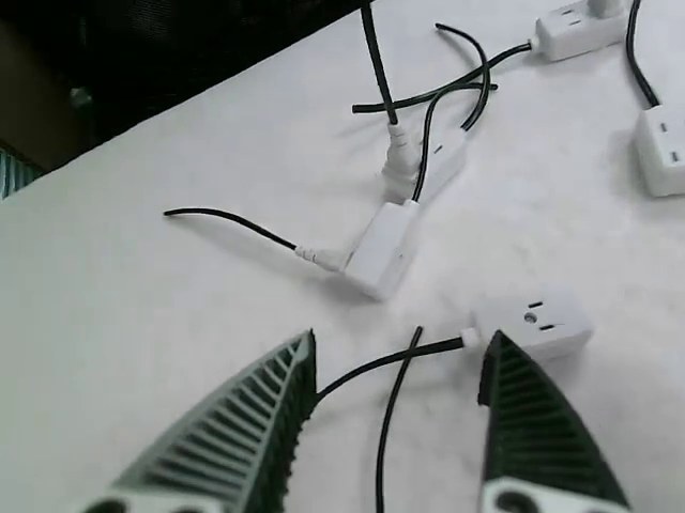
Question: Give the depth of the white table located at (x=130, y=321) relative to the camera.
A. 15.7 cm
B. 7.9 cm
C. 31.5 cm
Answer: C

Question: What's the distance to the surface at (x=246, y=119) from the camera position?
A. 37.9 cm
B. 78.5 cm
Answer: A

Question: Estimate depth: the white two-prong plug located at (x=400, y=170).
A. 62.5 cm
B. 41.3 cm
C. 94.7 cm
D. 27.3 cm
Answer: D

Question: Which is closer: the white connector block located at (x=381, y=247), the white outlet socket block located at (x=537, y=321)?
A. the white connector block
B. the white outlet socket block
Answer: B

